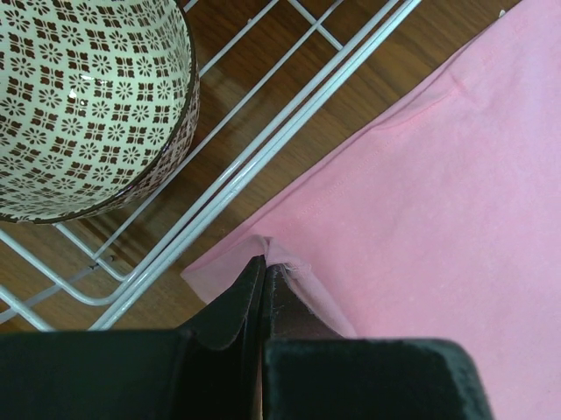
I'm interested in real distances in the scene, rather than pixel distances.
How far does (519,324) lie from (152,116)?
0.919 feet

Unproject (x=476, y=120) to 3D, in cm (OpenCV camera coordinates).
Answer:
(13.5, -6.6, 24.0)

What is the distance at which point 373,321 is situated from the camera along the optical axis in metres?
0.23

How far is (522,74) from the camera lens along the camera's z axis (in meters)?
0.24

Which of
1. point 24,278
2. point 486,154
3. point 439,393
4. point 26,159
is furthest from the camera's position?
point 486,154

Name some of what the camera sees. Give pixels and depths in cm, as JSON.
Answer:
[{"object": "patterned bowl", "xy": [79, 96], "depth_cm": 18.3}]

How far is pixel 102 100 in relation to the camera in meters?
0.18

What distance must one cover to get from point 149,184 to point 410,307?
0.617ft

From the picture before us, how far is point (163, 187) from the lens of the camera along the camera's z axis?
0.684ft

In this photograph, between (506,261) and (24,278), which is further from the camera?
(506,261)

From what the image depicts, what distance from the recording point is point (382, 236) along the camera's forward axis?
0.761 feet

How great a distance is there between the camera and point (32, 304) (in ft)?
0.66

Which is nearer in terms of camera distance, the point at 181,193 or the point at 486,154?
the point at 181,193

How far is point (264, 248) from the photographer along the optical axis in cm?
22.1

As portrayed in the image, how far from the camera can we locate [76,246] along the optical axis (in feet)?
0.69

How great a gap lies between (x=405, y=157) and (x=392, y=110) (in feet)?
0.11

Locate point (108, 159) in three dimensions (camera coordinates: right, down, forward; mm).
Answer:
(-94, -28, 179)

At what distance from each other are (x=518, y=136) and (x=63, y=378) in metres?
0.29
